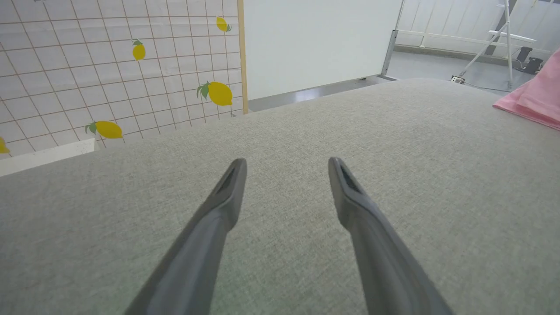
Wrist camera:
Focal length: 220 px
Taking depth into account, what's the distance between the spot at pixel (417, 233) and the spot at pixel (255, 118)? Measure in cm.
The distance is about 19.6 cm.

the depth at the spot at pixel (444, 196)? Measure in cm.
The camera is 14.7 cm from the spot at pixel (444, 196).

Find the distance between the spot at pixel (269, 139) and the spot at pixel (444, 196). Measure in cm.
Straight line: 14.8 cm.

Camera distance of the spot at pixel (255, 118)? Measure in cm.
I'd say 26.0 cm.

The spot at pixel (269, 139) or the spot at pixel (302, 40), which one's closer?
That would be the spot at pixel (269, 139).

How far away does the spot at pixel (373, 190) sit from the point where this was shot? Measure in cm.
Around 14.9 cm.

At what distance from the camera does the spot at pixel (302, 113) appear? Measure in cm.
26.8 cm, roughly.

